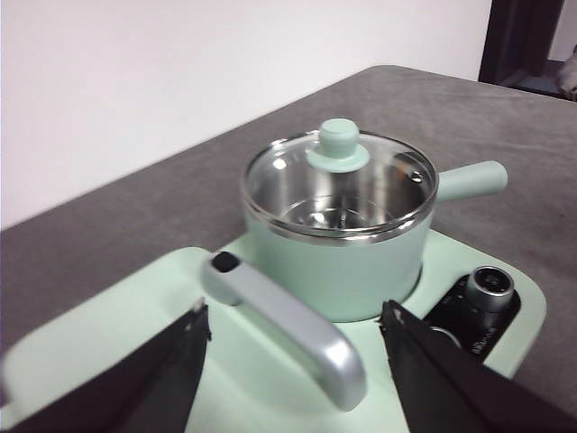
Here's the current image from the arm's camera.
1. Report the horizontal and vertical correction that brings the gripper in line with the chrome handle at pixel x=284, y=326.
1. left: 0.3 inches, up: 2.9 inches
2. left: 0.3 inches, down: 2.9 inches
2
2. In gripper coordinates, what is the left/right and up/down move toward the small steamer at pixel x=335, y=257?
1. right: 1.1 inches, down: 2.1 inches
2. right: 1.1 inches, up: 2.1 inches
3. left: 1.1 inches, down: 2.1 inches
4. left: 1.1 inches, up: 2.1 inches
1
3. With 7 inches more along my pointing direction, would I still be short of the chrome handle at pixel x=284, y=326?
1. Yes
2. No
2
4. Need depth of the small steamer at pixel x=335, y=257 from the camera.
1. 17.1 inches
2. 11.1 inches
2
